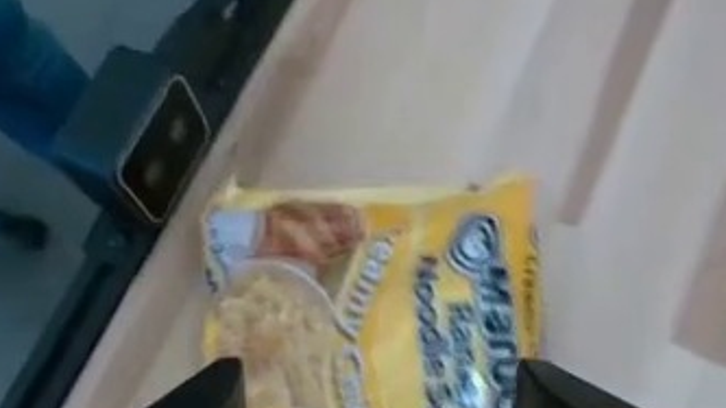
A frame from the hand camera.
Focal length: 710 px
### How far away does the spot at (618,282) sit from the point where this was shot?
Its depth is about 26.5 centimeters.

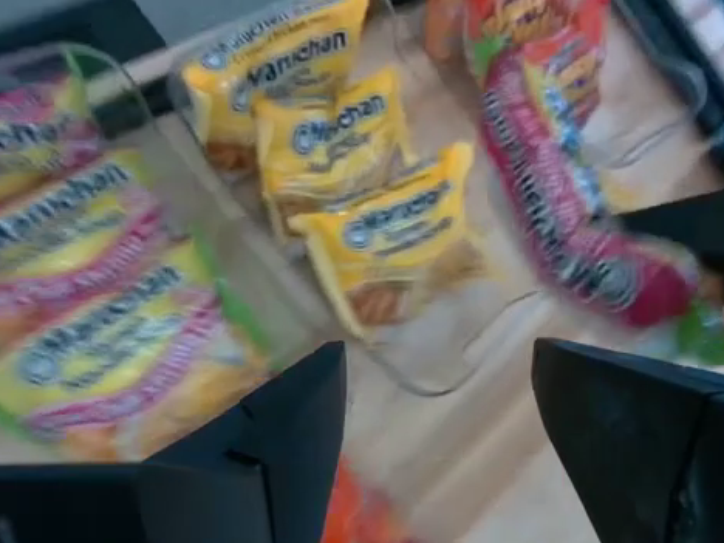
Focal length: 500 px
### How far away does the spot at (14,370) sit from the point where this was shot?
Its depth is about 26.6 centimeters.

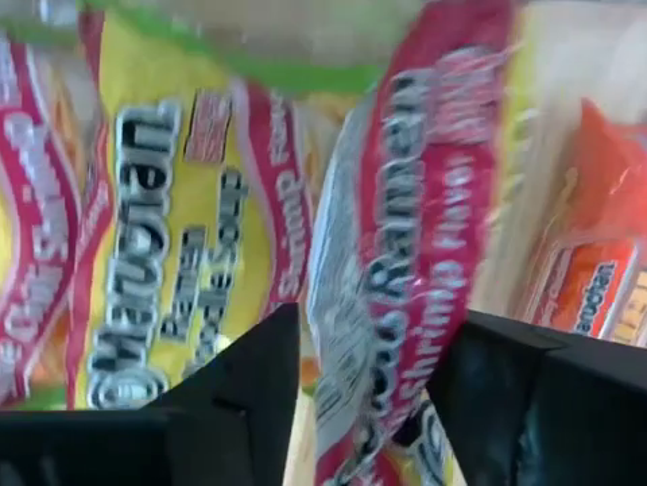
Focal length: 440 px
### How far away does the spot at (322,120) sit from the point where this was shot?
Its depth is about 13.3 centimeters.

